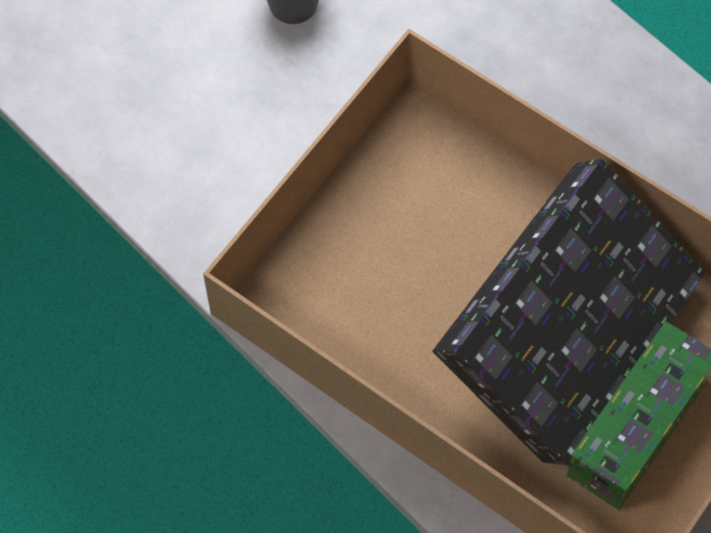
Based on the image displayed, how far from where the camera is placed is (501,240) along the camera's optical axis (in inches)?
81.74

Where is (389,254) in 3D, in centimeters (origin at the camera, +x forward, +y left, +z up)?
(206.8, -4.2, 1.5)

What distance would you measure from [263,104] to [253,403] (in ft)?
2.264

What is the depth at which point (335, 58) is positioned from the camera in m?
2.181

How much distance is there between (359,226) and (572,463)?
1.308ft

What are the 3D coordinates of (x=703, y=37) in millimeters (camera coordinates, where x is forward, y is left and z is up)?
(2974, -606, 398)

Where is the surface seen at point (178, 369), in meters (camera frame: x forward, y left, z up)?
(2.721, 0.281, -0.163)

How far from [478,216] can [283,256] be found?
24.3 cm

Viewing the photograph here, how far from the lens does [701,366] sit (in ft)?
6.338

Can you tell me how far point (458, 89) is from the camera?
209.4cm

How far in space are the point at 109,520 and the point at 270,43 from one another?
84.6 centimetres

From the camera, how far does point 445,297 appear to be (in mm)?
2046

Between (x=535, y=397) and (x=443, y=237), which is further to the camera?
(x=443, y=237)

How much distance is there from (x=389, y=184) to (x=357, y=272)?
12.5 cm

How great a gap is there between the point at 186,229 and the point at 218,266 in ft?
0.498

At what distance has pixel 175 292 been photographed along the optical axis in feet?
9.102

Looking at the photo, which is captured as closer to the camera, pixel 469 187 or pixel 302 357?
pixel 302 357

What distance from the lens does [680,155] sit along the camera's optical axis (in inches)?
83.77

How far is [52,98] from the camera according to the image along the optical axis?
2155 millimetres

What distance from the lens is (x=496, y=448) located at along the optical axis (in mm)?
1970
